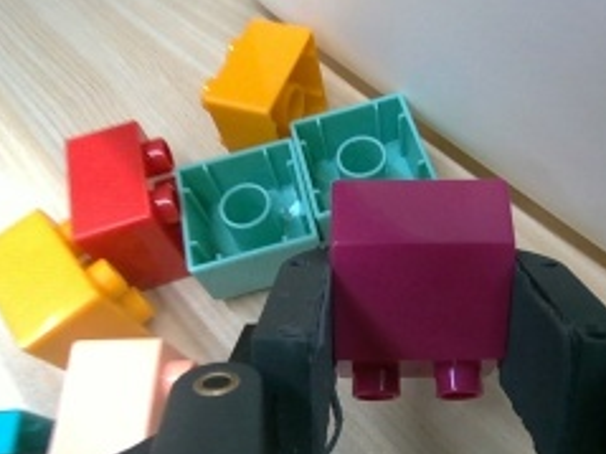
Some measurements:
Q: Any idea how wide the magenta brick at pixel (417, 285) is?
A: 2.7 cm
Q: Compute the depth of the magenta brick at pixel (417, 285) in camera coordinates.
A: 8.2 cm
